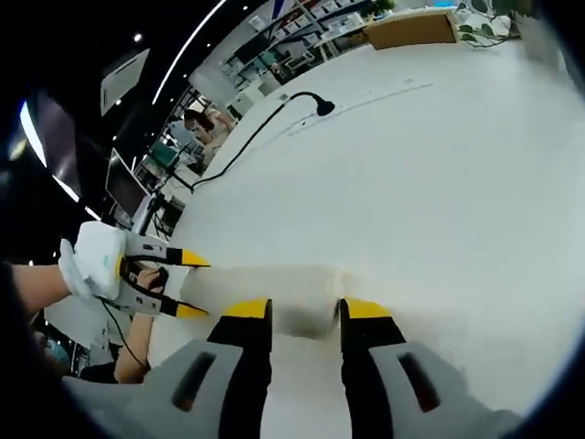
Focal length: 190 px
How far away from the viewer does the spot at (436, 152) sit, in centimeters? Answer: About 15.7 cm
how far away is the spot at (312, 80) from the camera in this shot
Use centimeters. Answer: About 56.9 cm
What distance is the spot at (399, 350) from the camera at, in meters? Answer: About 0.052 m
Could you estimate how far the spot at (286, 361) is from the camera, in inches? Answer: About 5.2 in
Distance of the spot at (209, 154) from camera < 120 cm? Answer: No
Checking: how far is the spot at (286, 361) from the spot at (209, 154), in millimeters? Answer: About 2513 mm
